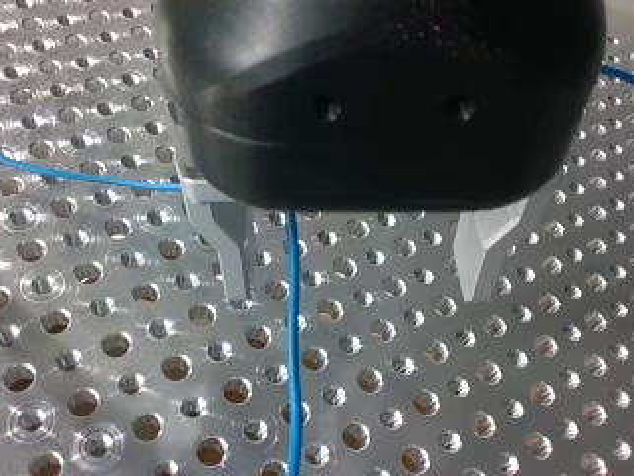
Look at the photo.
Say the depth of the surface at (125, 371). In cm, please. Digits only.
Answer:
18.4
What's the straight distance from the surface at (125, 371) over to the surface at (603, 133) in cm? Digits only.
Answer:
25.9
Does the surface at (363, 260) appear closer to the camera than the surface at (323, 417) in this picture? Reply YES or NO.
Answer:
NO
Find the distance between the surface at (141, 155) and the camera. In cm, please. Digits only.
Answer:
23.4
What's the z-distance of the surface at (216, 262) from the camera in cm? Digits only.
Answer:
21.5
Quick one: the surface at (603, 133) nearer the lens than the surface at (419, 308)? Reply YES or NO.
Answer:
NO
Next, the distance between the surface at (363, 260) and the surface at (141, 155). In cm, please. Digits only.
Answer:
9.5
